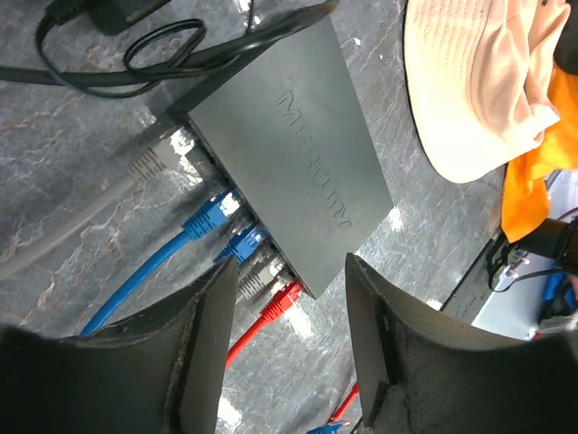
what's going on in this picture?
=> a black gripper is held over a dark mercury network box with grey, blue and red cables at its edge, on a grey speckled surface with a peach cap nearby.
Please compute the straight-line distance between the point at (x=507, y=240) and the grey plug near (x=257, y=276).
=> 483 mm
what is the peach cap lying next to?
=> it's next to some bright orange fabric.
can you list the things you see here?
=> mercury network box, network cables, black cord, peach cap, orange fabric, gripper fingers
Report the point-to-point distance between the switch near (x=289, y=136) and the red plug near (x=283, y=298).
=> 111 mm
